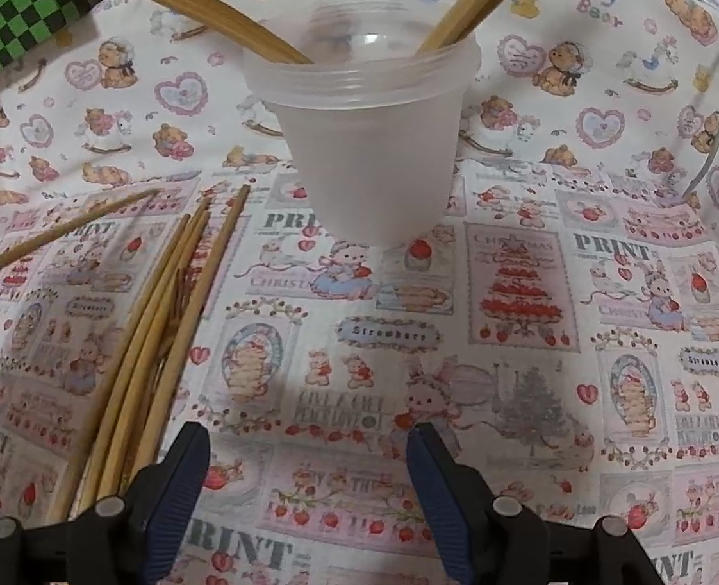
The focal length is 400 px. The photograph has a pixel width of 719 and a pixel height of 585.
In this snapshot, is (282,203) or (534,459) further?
(282,203)

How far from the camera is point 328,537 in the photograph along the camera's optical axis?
0.393 ft

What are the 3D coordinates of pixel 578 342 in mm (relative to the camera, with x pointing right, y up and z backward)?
(100, -20, -158)

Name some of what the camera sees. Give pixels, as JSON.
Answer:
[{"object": "held stick", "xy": [10, 260]}]

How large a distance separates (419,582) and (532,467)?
0.196 feet

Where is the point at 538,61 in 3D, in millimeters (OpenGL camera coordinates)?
(103, 129, -175)

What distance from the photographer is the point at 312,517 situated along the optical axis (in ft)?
0.41

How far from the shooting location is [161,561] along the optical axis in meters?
0.06

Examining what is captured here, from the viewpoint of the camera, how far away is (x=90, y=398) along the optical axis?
0.16 metres

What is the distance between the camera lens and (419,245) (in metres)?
0.20

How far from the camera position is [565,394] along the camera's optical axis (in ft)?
0.47

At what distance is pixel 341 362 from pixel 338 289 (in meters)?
0.04

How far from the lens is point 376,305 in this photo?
178 mm

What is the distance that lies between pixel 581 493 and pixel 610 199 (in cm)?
17.9

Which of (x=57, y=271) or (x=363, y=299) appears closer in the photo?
(x=363, y=299)

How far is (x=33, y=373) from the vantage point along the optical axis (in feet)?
0.55

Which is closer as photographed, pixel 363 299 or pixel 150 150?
pixel 363 299

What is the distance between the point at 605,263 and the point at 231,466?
0.21 metres
